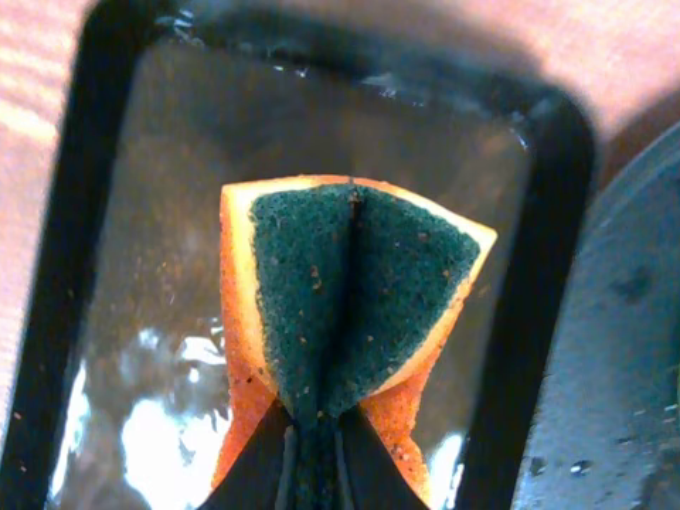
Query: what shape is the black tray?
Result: it's a rectangle with rounded corners.
Query: distance camera the sponge located at [344, 296]
Result: 8.5 centimeters.
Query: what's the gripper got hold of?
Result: an orange and dark green sponge
Query: Could you check which is nearer to the camera, point [241, 162] or point [303, 274]?
Result: Point [303, 274].
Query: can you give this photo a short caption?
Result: pinched sponge over a wet black tray
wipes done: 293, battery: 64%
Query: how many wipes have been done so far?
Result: 293 wipes have been done so far.
Query: how far away is the wet small tray located at [70, 284] from the camera in this shot
Result: 16.7 centimeters.
Query: Relative to the camera, is point [318, 407] farther off than point [61, 268]?
Result: Nope.
